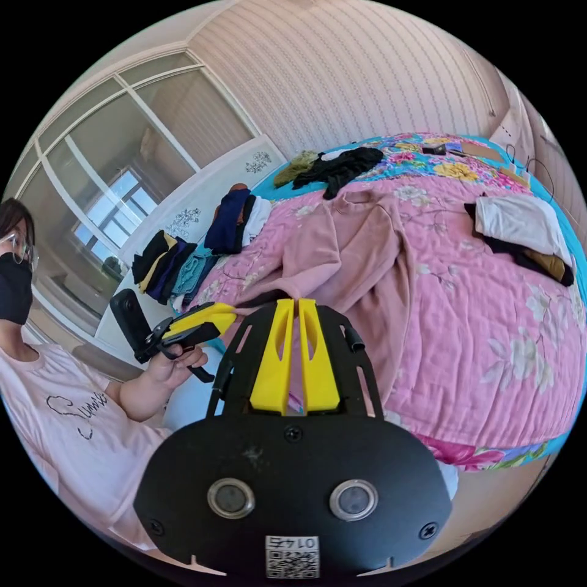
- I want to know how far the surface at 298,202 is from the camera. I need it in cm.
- About 70.2 cm
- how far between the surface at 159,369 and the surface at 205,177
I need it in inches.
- About 52.8 in
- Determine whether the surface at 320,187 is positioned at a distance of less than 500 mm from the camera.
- Nope
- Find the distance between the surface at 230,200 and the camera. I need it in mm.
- About 640 mm
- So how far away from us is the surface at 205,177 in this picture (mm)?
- About 964 mm
